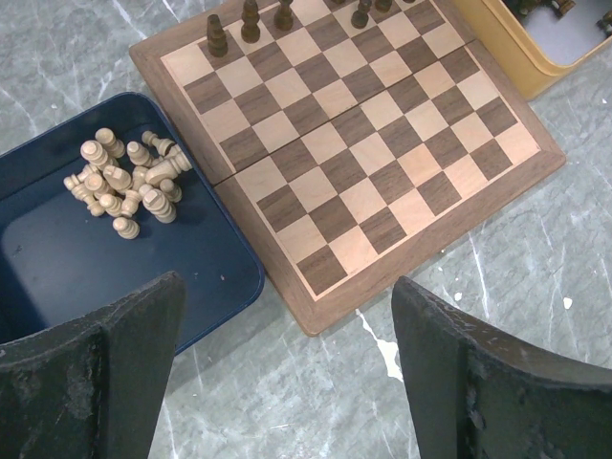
The surface at 108,54 appears at a camera distance of 14.6 inches.
In camera coordinates, the surface at 389,212 has a depth of 13.7 inches.
The camera sees the surface at 352,34 at a depth of 14.8 inches.
From the look of it, the surface at 366,206 is 13.6 inches from the camera.
The surface at 205,321 is at a depth of 13.2 inches.
